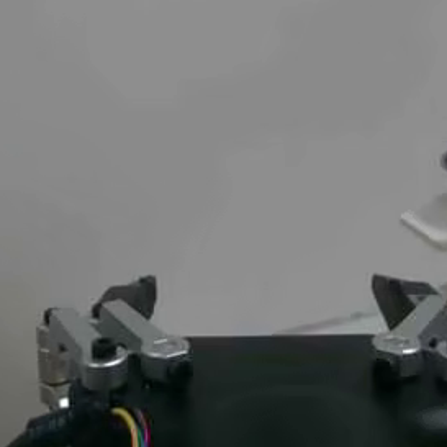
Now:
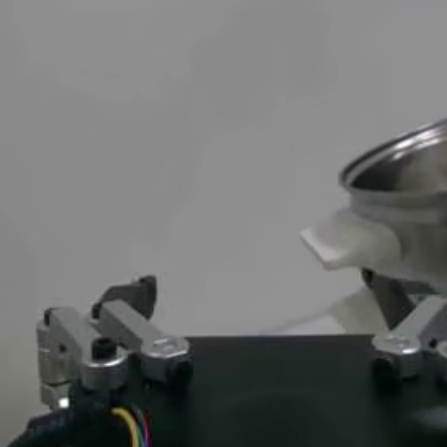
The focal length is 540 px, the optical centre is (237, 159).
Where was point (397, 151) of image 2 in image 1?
out of view
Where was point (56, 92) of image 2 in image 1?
[155, 70]
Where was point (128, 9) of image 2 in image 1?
out of view
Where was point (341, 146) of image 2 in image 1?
[432, 135]
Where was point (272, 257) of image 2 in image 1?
[355, 241]
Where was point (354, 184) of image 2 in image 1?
out of view
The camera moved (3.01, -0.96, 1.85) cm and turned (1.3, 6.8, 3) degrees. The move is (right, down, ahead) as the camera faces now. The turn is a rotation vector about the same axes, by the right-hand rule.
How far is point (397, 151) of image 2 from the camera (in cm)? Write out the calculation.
Match in image 1: out of view, so can't triangulate
Estimated depth: about 46.3 cm
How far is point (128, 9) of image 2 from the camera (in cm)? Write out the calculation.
Match in image 1: out of view, so can't triangulate
Estimated depth: about 65.0 cm
